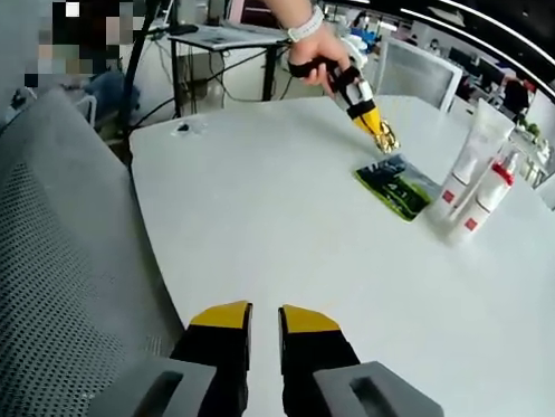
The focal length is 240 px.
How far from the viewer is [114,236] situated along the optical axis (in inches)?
7.45

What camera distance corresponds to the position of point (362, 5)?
147.52 inches

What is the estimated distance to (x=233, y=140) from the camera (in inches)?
14.27

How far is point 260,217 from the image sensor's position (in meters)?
0.259

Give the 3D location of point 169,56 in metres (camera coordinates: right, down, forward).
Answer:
(-0.723, -1.019, 1.228)

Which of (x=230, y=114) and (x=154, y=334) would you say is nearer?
(x=154, y=334)

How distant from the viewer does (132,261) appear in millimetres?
196

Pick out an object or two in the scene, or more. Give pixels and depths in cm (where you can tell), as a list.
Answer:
- gold packet [386, 145]: 38.0 cm
- green sachet [399, 185]: 33.4 cm
- grey mesh chair [39, 284]

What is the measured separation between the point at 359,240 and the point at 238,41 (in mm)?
519

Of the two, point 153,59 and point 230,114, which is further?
point 153,59

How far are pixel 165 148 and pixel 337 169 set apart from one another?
0.266 m

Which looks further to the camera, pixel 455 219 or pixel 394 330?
pixel 455 219

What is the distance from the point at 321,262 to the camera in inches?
9.02

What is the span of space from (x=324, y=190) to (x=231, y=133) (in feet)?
0.607

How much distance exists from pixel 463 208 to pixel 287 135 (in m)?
0.302

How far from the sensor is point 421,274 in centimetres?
22.9

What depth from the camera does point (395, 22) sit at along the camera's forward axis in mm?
3823

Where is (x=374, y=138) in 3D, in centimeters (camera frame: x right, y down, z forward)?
(17.3, -12.2, 38.0)
